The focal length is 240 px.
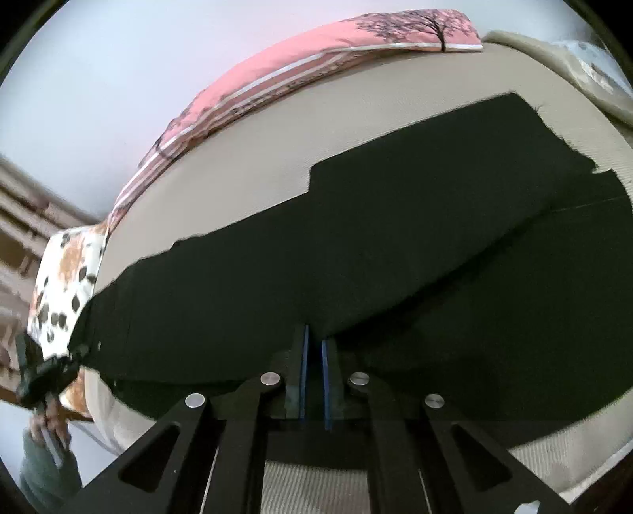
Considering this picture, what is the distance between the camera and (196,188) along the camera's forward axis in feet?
1.137

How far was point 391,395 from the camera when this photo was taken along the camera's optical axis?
7.1 centimetres

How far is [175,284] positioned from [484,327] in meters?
0.275

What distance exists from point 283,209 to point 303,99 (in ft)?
0.794

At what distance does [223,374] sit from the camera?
0.163 m

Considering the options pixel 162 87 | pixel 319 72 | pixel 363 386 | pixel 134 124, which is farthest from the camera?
pixel 134 124

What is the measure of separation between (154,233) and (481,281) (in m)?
0.464

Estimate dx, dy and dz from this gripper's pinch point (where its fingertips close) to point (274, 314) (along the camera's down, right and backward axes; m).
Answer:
(-0.005, -0.030, -0.036)

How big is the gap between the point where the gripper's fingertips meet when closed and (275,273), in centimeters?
6.7

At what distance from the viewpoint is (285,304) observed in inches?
6.44

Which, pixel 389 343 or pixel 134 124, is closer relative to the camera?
pixel 389 343

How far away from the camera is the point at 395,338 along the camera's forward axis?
13.0cm

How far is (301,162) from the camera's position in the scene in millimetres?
257

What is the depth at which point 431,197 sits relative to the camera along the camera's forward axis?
0.143 metres

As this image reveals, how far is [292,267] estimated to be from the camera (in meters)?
0.174

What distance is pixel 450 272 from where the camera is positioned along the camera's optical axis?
0.124 meters

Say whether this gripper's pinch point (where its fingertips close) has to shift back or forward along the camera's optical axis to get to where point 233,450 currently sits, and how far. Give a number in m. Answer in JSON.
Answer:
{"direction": "back", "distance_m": 0.081}

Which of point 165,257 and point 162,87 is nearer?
point 165,257

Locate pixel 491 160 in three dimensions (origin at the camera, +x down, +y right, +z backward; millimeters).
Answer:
(-79, 129, -132)

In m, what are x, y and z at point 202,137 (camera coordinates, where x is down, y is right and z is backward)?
(-0.267, -0.231, -0.406)

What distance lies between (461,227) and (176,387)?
26.6 cm

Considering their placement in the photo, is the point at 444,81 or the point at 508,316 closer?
the point at 508,316

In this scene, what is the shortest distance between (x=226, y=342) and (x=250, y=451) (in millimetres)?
135

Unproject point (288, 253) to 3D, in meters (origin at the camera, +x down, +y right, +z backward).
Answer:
(-0.011, -0.020, -0.181)

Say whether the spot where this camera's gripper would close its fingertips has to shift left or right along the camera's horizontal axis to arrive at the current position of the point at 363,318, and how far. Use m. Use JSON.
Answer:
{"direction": "right", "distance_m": 0.025}

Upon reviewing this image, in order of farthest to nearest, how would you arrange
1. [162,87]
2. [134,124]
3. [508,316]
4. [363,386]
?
1. [134,124]
2. [162,87]
3. [508,316]
4. [363,386]

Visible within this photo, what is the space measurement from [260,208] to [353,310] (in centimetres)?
17.1
